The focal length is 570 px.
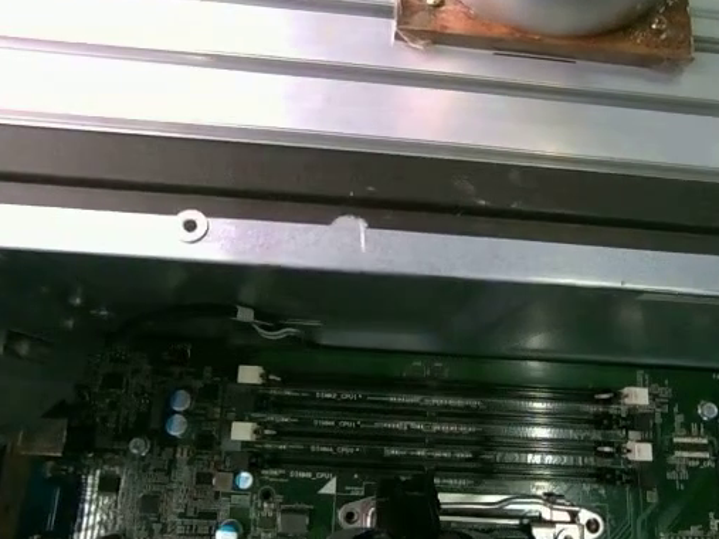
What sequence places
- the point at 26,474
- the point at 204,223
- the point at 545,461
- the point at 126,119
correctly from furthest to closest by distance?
1. the point at 126,119
2. the point at 545,461
3. the point at 26,474
4. the point at 204,223

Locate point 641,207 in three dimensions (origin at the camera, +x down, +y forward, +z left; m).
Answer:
(-0.009, 0.085, -0.043)

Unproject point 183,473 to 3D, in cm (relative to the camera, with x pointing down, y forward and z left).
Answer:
(7.7, 21.1, 6.6)

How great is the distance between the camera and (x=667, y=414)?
0.228m

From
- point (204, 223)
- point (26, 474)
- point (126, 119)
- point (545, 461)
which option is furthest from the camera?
point (126, 119)

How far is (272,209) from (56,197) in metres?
0.031

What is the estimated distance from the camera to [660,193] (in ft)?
0.282

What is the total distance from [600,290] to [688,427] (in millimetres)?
184

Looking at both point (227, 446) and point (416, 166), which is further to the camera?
point (227, 446)

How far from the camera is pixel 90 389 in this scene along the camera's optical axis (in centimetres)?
21.7

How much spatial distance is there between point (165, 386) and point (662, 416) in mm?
202

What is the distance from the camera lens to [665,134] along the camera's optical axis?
28.4cm

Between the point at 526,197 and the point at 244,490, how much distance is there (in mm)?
171

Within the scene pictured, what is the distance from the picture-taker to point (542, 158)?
0.904 feet

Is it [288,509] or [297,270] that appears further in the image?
[288,509]

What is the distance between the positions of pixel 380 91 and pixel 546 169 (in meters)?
0.210

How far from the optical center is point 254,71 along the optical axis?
280mm

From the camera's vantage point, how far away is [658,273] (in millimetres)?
84

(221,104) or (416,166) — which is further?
(221,104)

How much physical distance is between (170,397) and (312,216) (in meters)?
0.153

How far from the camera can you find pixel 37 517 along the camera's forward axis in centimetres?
19.6

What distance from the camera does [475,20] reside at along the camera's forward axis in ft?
0.944

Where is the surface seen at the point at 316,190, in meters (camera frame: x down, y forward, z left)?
(-0.011, 0.083, 0.006)
